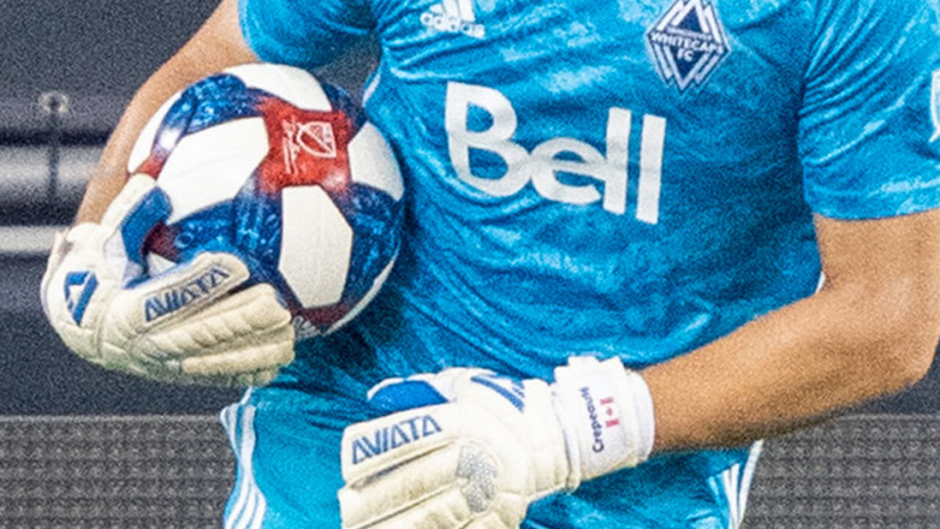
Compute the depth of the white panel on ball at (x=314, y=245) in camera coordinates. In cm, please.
216.3 centimeters
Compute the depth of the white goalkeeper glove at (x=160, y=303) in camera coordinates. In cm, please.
212.0 centimeters
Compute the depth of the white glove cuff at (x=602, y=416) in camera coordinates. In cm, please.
198.5 centimeters
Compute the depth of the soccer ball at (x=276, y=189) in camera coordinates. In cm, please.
215.4 centimeters
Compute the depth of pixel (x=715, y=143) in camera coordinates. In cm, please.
210.2 centimeters
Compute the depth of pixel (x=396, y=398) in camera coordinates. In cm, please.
202.2 centimeters
